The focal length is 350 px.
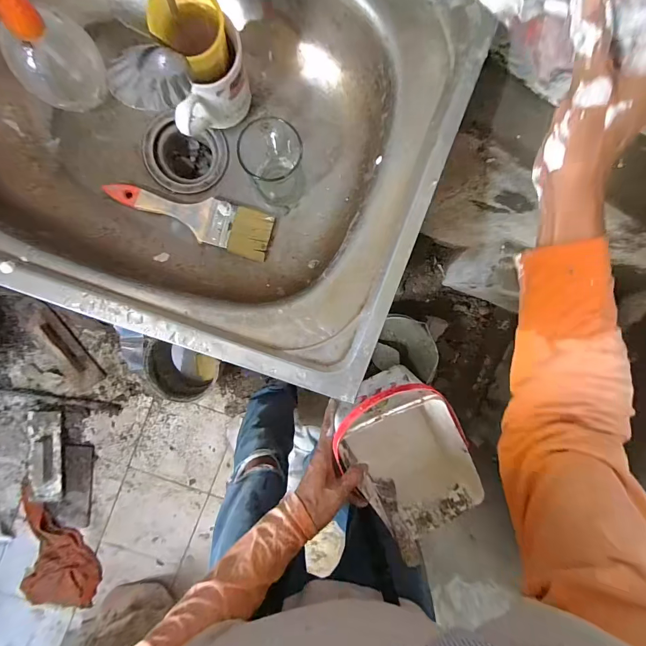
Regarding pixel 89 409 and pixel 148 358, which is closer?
pixel 148 358

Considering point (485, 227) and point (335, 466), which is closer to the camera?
point (335, 466)

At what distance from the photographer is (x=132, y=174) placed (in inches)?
17.93

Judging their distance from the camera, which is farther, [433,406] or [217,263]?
[433,406]

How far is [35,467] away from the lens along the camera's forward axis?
1.177 m

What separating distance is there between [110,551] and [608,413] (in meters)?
1.592

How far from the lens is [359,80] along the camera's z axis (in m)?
0.420

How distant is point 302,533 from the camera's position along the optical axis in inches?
17.54

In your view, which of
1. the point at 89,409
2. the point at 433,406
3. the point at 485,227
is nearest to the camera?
the point at 433,406

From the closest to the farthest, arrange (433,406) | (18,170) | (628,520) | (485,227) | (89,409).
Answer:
(628,520)
(18,170)
(433,406)
(485,227)
(89,409)

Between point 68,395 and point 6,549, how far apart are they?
61.2 cm

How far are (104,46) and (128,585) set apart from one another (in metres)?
1.605

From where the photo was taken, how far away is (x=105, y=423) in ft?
4.020

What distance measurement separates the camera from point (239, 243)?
17.93 inches

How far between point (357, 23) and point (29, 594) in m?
1.933

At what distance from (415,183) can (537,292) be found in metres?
0.167

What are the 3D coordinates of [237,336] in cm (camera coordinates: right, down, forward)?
(-8.8, 1.4, 35.9)

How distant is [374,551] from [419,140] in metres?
0.639

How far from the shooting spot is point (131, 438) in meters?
1.245

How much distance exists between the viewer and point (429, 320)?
1.192 meters

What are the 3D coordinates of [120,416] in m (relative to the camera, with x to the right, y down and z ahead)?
(-0.718, 0.330, 1.227)

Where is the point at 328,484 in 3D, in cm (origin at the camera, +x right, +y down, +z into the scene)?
(0.8, 21.8, 46.9)

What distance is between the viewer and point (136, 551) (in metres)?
1.266
